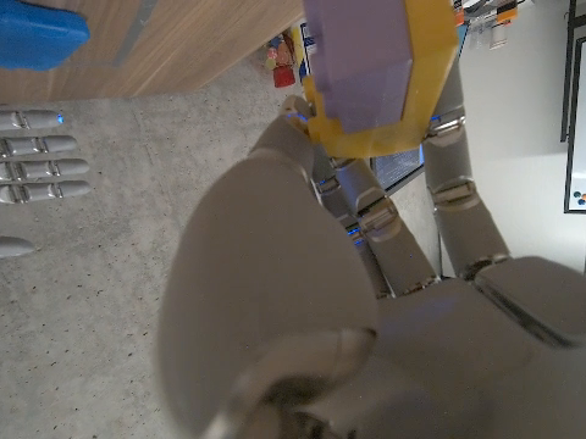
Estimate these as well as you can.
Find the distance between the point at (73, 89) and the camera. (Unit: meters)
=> Around 0.59 metres.
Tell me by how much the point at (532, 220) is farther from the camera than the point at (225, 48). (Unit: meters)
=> Around 1.18 metres.
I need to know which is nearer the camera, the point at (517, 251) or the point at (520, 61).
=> The point at (520, 61).
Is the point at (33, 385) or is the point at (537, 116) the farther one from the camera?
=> The point at (537, 116).
